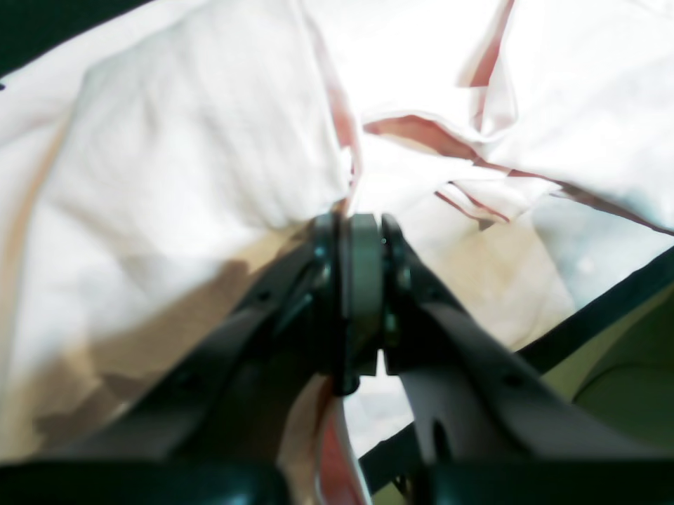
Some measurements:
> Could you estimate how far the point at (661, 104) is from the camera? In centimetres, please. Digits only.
20
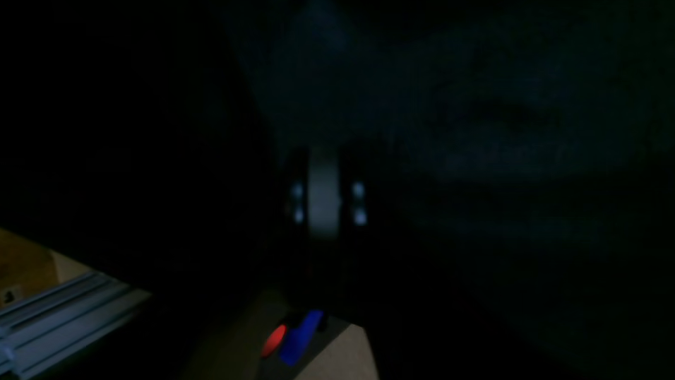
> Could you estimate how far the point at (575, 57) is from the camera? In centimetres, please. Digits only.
14
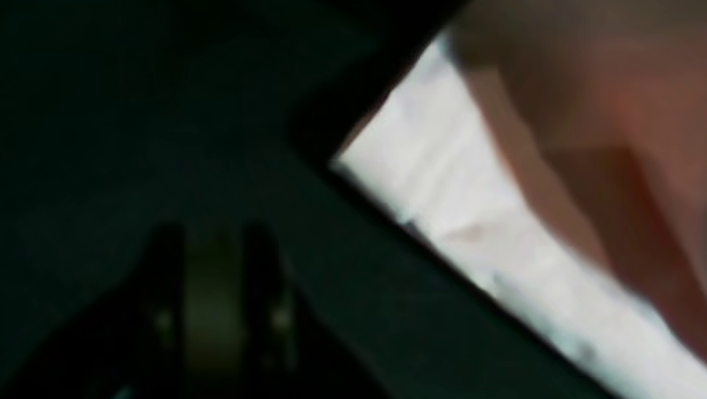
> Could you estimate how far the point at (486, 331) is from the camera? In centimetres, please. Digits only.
23
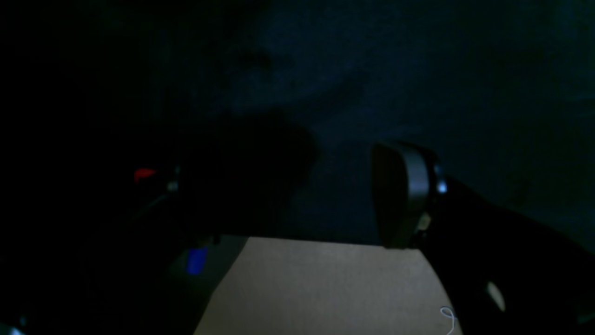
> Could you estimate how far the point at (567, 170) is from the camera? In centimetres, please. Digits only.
13
